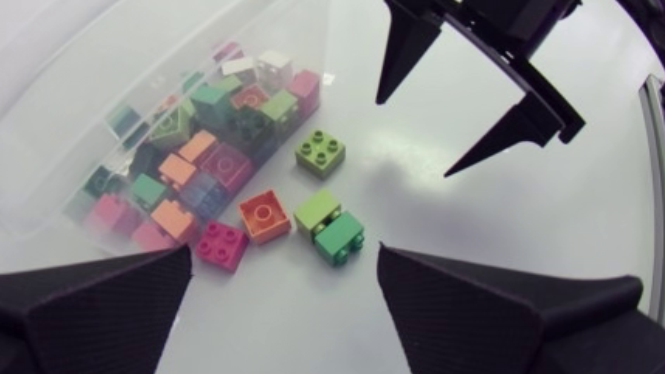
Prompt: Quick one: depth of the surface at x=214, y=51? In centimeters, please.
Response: Close to 17.1cm.

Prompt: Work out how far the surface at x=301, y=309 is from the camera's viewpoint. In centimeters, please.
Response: About 25.3cm from the camera.

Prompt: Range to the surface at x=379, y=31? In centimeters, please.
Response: Somewhere near 40.1cm.

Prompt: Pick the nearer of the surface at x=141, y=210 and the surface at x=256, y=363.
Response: The surface at x=141, y=210 sits closer.

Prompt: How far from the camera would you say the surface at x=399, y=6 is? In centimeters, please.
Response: I'd estimate 21.6cm.

